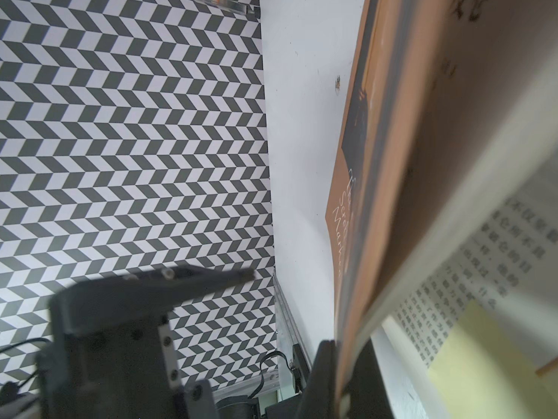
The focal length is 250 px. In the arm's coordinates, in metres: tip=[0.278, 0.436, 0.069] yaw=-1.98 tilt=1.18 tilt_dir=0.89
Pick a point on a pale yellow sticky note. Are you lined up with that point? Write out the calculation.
Pale yellow sticky note: at (479, 354)
Spot straight below the gripper: (437, 306)
Error right in the picture ≈ 0.022 m
Error up in the picture ≈ -0.007 m
Picture right, in the arm's axes = (cos(yaw), sin(yaw)) = (cos(-1.98), sin(-1.98)) = (-0.398, -0.917)
Picture up, in the arm's axes = (-sin(yaw), cos(yaw)) = (0.917, -0.398)
Move = error right · picture right + error up · picture up = 0.022 · (-0.398, -0.917) + (-0.007) · (0.917, -0.398) = (-0.015, -0.017) m
Goal = tip + move = (0.278, 0.436) + (-0.015, -0.017) = (0.263, 0.419) m
Length of the move = √((-0.015)² + (-0.017)²) = 0.023 m
Lined up (within 0.02 m)? 0.023 ≥ 0.02, so no
